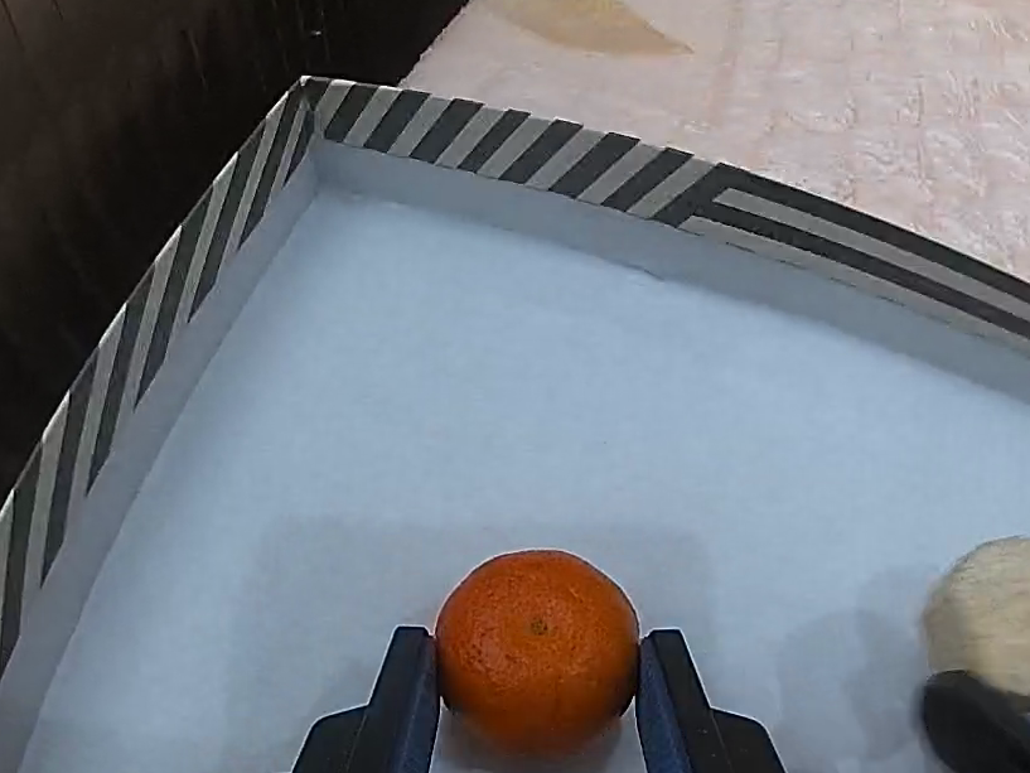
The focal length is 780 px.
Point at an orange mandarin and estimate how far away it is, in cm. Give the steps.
Location: (538, 663)
Opposite edges: (537, 550), (537, 757)
Span in the image = 757 − 550 = 207 px
Actual span ≈ 3.3 cm
Depth = focal length × actual span / span in the image = 780 × 3.3 / 207 = 12.4 cm
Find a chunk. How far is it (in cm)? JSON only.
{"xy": [1018, 619], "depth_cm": 10.5}
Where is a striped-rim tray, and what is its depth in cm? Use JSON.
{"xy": [507, 146], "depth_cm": 16.3}
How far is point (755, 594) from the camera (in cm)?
14.8
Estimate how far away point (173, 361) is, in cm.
14.7
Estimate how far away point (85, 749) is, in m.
0.12
